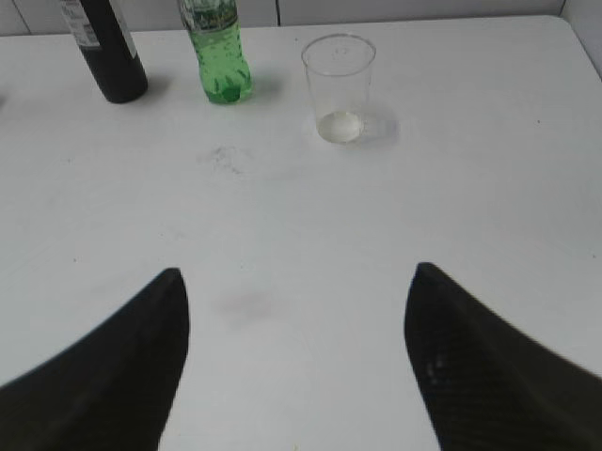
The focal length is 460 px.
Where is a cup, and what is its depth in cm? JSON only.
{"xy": [337, 60], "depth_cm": 48.8}
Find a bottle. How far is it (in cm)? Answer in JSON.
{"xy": [95, 21], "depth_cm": 50.2}
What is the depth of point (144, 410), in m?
0.089
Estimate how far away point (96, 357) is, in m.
0.078
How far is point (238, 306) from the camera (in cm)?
38.6
